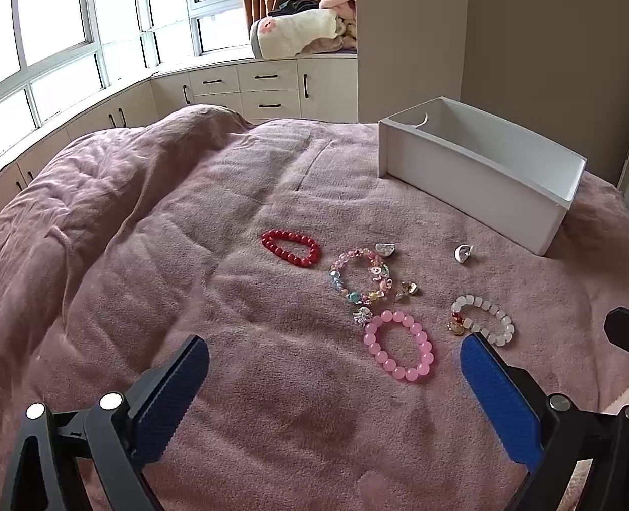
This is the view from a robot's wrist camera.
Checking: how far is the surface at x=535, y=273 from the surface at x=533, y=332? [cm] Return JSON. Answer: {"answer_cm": 8.5}
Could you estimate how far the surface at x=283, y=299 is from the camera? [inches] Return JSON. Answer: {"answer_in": 13.2}
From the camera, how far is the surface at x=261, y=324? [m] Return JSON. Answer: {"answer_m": 0.322}
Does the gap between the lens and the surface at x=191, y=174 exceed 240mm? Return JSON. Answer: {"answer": true}
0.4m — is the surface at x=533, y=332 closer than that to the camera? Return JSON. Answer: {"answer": true}
